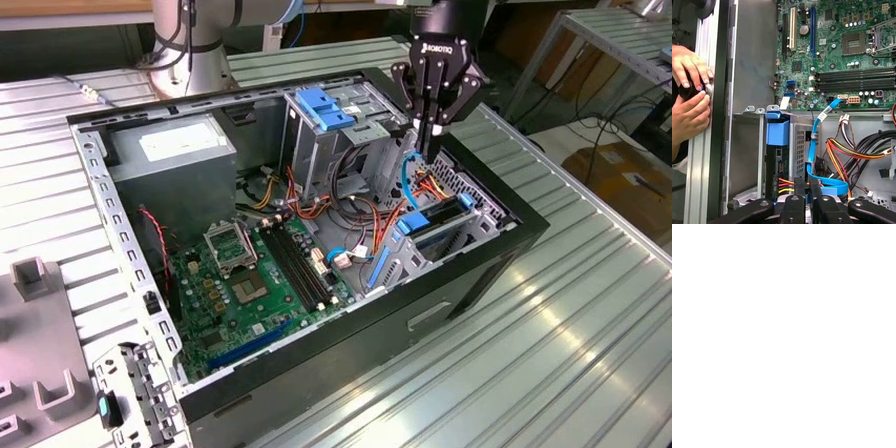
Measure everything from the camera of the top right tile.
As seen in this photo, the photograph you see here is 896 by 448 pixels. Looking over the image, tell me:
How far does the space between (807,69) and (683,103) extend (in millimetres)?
313

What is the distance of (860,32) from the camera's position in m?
0.32

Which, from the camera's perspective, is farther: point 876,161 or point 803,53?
point 803,53

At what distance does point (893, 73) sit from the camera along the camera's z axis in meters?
0.29

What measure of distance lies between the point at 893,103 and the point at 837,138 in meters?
0.11

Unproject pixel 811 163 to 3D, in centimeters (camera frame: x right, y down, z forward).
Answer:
(4.1, 7.6, 26.7)

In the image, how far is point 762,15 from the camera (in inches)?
14.10

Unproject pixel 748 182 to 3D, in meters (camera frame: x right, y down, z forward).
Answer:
(-0.056, 0.113, 0.298)

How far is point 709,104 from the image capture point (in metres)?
0.49

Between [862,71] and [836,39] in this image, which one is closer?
[862,71]

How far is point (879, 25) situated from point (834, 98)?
0.471ft

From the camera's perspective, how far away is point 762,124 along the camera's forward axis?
233 millimetres

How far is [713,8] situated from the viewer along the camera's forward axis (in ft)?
1.70

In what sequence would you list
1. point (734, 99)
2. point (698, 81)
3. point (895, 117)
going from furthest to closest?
point (698, 81) → point (895, 117) → point (734, 99)

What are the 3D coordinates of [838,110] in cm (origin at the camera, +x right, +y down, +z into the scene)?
(10.2, -0.2, 33.6)

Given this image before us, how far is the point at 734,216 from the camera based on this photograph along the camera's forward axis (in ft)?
0.30

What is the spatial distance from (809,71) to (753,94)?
118mm

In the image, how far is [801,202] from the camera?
0.11 metres

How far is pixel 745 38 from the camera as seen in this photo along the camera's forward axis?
310 millimetres

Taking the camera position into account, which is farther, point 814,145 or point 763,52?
point 763,52

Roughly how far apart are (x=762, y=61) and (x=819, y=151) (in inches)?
7.94

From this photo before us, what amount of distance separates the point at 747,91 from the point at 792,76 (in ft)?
0.35

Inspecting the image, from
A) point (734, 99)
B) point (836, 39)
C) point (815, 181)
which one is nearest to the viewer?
point (815, 181)
